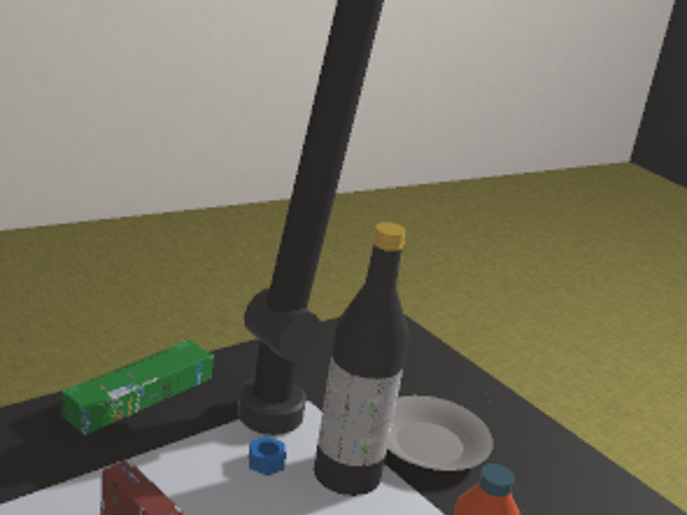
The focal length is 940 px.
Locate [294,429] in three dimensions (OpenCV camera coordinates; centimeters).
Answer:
(-5.8, 20.1, 110.9)

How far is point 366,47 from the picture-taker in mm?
950

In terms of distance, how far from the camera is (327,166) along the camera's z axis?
38.89 inches

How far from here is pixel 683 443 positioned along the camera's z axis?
262.7 cm

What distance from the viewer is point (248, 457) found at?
1.058 m

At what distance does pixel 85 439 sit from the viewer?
1.044 metres

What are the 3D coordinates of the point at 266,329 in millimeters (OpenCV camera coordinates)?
(-86, 80, 1050)

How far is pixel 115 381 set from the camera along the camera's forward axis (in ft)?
3.578

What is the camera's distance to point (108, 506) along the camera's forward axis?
898 millimetres

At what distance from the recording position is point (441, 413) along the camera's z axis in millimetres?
1170
